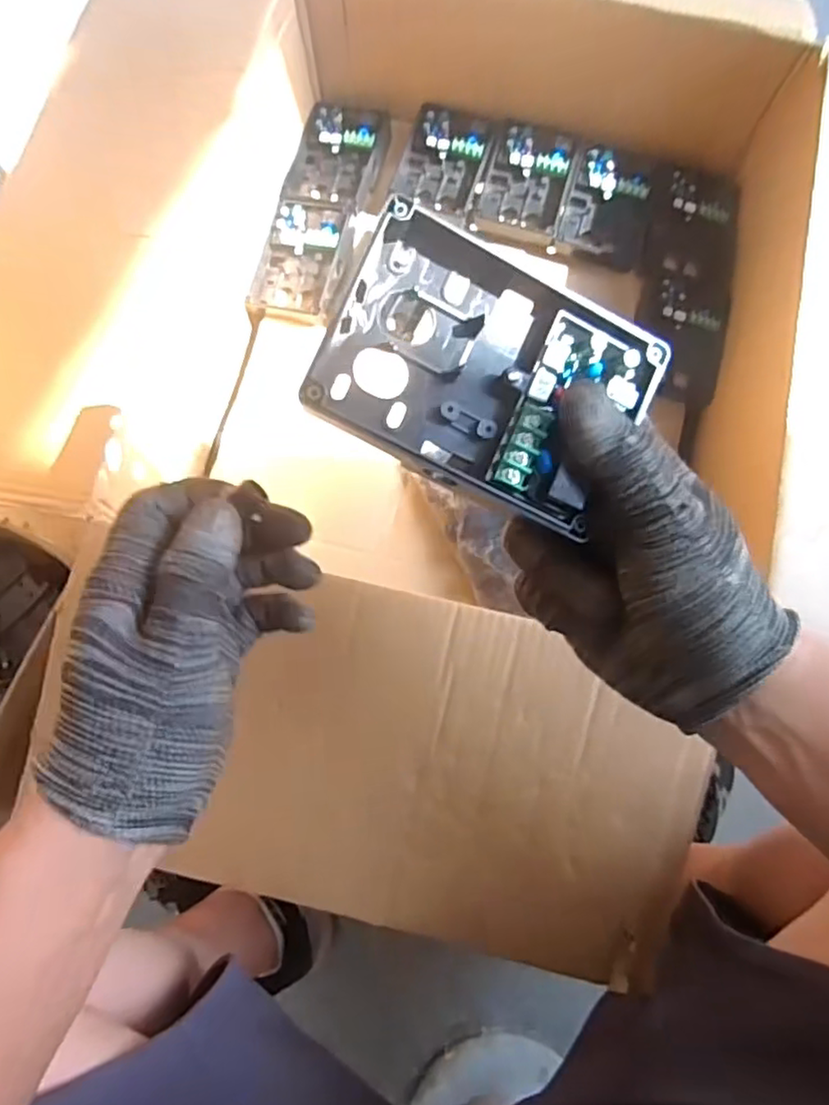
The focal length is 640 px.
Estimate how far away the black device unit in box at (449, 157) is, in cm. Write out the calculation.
Endpoints: (464, 112), (428, 209)
Real size ≈ 10.9 cm
Apparent size = √((464 − 428)² + (209 − 112)²) = 103 px
Distance = focal length × real size ÷ apparent size = 640 × 10.9 ÷ 103 = 67.7 cm
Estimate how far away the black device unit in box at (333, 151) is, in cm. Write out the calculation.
Endpoints: (350, 108), (324, 205)
Real size ≈ 10.7 cm
Apparent size = √((350 − 324)² + (205 − 108)²) = 100 px
Distance = focal length × real size ÷ apparent size = 640 × 10.7 ÷ 100 = 68.5 cm
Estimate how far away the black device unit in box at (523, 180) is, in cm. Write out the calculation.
Endpoints: (539, 126), (509, 227)
Real size ≈ 11.1 cm
Apparent size = √((539 − 509)² + (227 − 126)²) = 105 px
Distance = focal length × real size ÷ apparent size = 640 × 11.1 ÷ 105 = 67.7 cm
